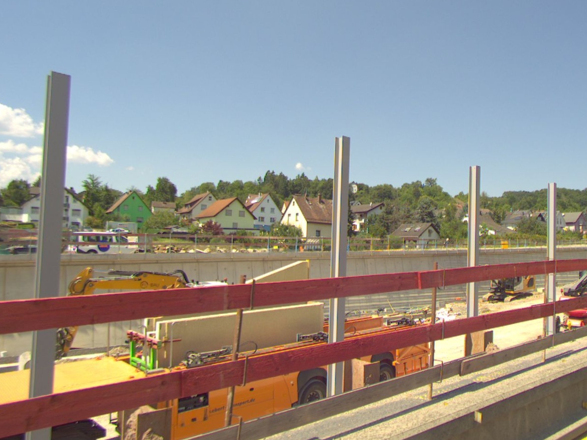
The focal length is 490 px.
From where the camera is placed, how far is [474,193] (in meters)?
12.8

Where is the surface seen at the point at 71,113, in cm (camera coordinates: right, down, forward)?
(-280, -131, 660)

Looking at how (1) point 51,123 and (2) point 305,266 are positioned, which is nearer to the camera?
(1) point 51,123

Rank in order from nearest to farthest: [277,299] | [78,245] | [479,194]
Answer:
[479,194], [277,299], [78,245]

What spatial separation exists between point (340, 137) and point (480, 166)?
16.4ft

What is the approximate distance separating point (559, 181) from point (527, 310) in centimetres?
2012

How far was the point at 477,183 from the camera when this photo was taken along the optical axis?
12.6 metres

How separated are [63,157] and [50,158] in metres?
0.14

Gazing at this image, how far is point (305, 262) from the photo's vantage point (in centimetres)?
1500

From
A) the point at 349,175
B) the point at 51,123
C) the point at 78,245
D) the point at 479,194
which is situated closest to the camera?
the point at 51,123

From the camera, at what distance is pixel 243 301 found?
44.8 ft

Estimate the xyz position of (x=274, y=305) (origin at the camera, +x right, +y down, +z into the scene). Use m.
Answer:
(-0.51, 2.41, 14.26)

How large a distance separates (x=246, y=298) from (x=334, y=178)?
5.41 m

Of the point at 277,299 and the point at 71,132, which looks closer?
the point at 71,132

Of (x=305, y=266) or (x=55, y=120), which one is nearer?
(x=55, y=120)

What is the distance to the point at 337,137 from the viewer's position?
32.1 ft

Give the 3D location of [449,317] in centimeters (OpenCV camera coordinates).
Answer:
(1069, 638, 3222)

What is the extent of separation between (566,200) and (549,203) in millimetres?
1342

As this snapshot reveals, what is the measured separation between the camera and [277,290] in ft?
47.1

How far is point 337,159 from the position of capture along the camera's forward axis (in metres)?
9.73

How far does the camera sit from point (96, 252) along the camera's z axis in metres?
27.4

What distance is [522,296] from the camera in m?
45.8

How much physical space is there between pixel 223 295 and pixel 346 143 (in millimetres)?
5783
